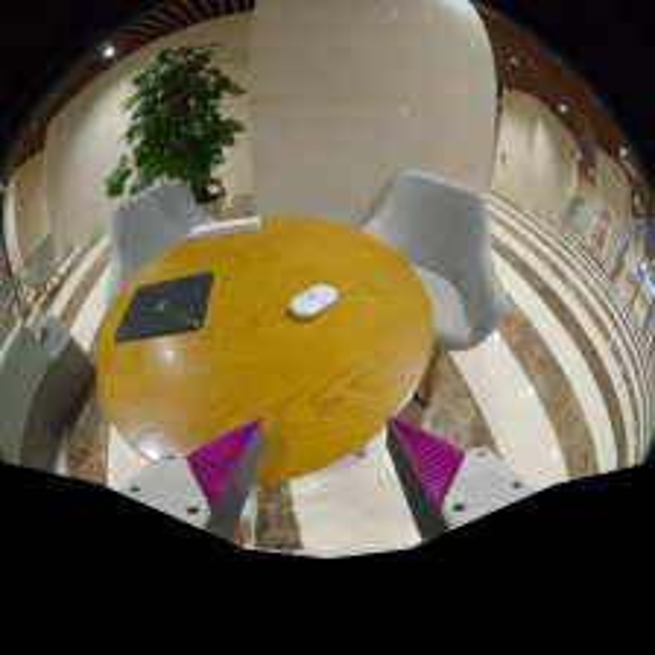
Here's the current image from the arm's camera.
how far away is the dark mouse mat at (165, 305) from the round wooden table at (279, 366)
Approximately 33.4 cm.
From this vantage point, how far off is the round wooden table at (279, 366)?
41.4 cm from the camera.
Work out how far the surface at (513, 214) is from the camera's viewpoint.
About 389.7 cm.
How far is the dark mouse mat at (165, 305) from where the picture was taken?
I'd estimate 50.9 cm.
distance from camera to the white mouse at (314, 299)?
About 49.9 cm from the camera.
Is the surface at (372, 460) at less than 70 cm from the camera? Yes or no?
no
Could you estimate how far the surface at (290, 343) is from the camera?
About 45.0 cm.
